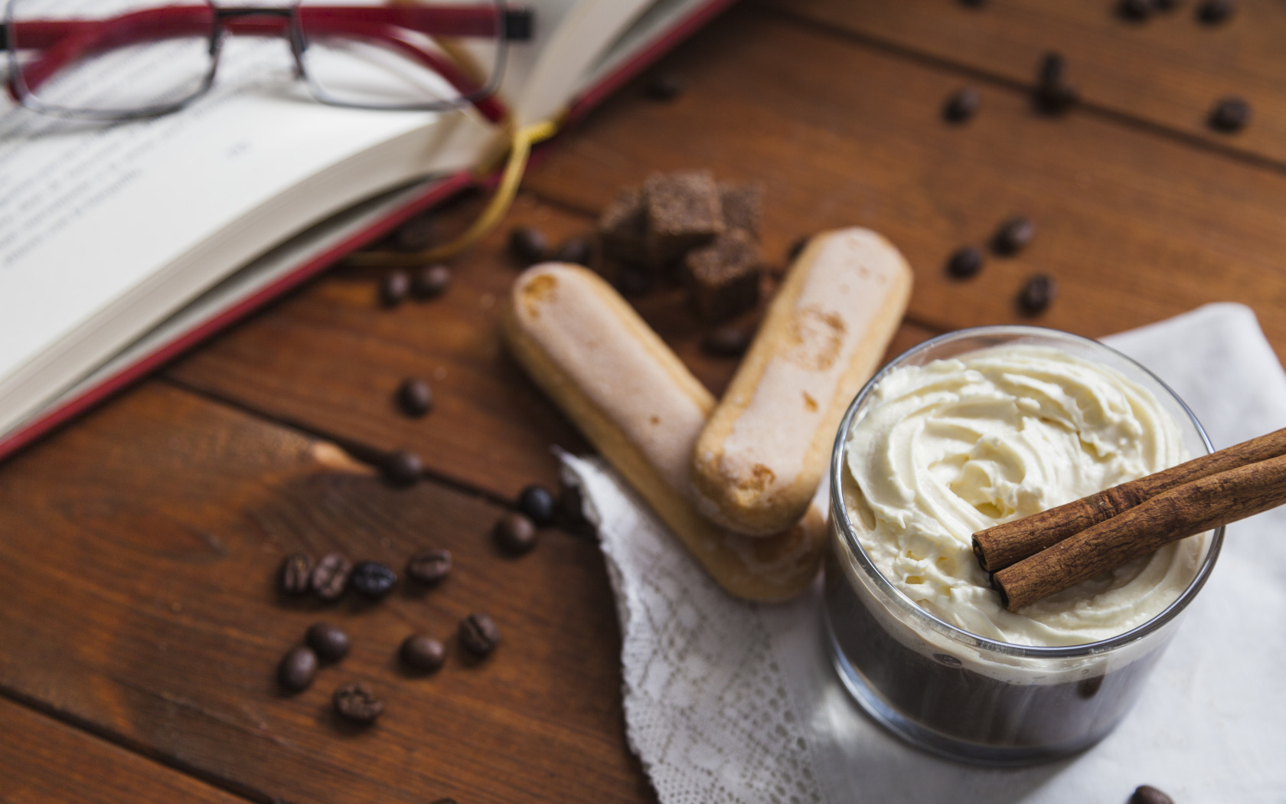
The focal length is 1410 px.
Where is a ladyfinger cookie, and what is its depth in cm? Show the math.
Pixel: (643, 419)
Edges: (522, 272), (790, 594)
Size in pixels = sqrt((790 - 522)^2 + (594 - 272)^2) = 419 px
True size: about 10.5 cm
Distance = focal length * true size / size in pixels = 1410 * 10.5 / 419 = 35.3 cm
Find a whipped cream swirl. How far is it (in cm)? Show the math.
Pixel: (1008, 474)
Edges: (851, 433), (1201, 548)
Size in pixels = sqrt((1201 - 851)^2 + (548 - 433)^2) = 368 px
True size: about 7.8 cm
Distance = focal length * true size / size in pixels = 1410 * 7.8 / 368 = 29.9 cm
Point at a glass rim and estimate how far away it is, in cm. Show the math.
Pixel: (964, 633)
Edges: (845, 413), (1173, 618)
Size in pixels = sqrt((1173 - 845)^2 + (618 - 413)^2) = 387 px
True size: about 7.7 cm
Distance = focal length * true size / size in pixels = 1410 * 7.7 / 387 = 28.1 cm
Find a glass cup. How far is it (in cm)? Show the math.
Pixel: (967, 665)
Edges: (971, 762), (1017, 329)
Size in pixels = sqrt((1017 - 971)^2 + (762 - 329)^2) = 435 px
True size: about 9.3 cm
Distance = focal length * true size / size in pixels = 1410 * 9.3 / 435 = 30.1 cm
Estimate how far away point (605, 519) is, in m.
0.349
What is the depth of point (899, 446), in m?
0.299
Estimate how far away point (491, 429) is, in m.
0.377
